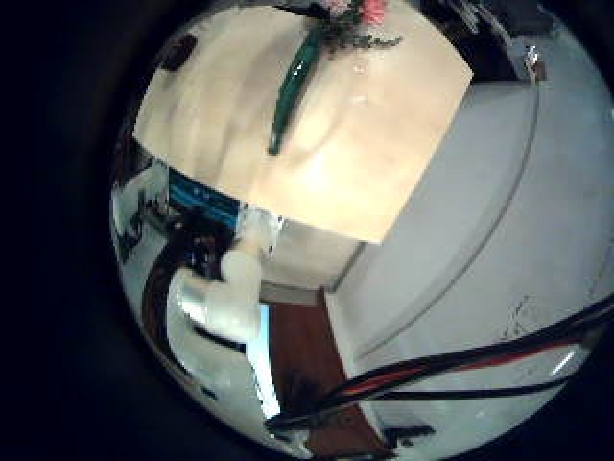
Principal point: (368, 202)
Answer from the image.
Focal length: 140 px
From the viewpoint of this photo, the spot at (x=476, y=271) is 52.3 cm away.
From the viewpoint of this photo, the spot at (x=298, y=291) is 135.8 cm away.
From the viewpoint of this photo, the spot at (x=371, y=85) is 28.5 cm away.
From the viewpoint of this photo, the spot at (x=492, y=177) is 60.9 cm away.
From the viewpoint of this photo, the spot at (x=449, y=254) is 67.5 cm away.
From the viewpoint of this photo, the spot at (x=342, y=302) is 127.5 cm away.
